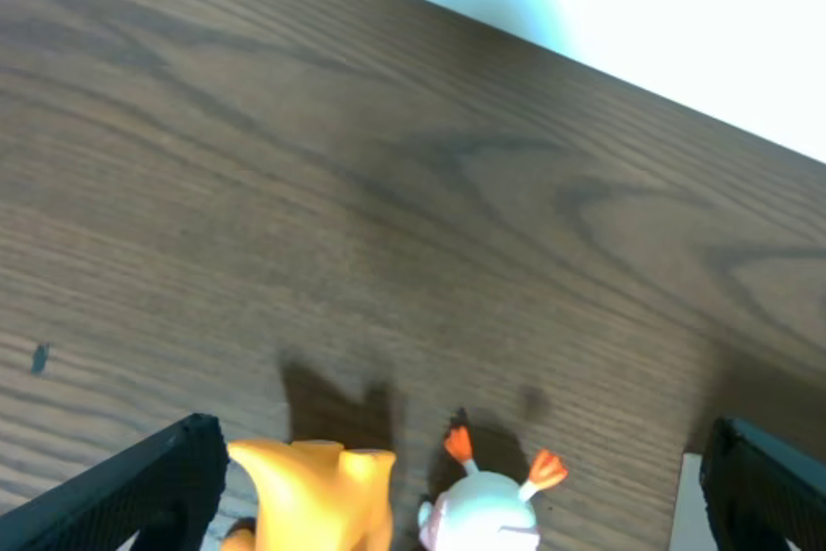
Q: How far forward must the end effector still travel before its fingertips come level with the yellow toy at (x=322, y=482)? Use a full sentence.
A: The gripper's remaining advance to be level with the yellow toy at (x=322, y=482) is 8.9 cm.
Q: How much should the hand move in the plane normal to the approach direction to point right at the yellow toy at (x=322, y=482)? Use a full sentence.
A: The alignment correction needed for the yellow toy at (x=322, y=482) in gripper coordinates is 5.6 cm left and 11.4 cm down.
